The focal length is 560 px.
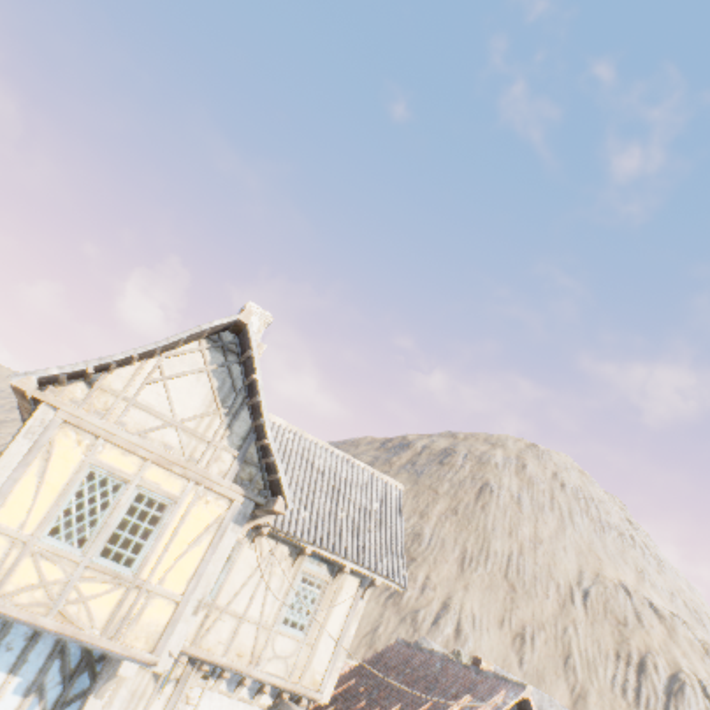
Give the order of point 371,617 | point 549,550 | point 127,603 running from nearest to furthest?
point 127,603, point 371,617, point 549,550

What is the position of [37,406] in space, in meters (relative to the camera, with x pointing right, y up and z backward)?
(-5.44, -0.89, -10.81)

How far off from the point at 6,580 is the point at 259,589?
582 centimetres

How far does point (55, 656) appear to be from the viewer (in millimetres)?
11592

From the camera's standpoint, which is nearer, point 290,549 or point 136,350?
point 136,350

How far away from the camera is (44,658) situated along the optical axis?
11.6 meters

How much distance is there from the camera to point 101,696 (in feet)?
35.4

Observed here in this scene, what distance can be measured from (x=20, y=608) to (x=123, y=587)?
1.42m

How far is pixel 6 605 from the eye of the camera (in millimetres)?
9696

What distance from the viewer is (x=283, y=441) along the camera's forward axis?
55.2ft

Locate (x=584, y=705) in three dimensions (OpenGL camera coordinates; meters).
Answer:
(21.72, -32.83, -51.37)

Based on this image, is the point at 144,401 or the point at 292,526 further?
the point at 292,526

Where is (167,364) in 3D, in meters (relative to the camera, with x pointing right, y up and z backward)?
(-3.49, -0.18, -11.48)

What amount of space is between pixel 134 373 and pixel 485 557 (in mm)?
68938

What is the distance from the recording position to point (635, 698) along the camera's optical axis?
52735mm

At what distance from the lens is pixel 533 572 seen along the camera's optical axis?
70.9 m

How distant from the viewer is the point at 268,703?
1423cm

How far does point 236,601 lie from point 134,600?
159 inches

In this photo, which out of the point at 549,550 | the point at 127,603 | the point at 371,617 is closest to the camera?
the point at 127,603

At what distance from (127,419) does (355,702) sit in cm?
1369

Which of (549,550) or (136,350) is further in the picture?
(549,550)

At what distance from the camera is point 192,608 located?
10.7 meters

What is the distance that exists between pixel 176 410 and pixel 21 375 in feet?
8.37
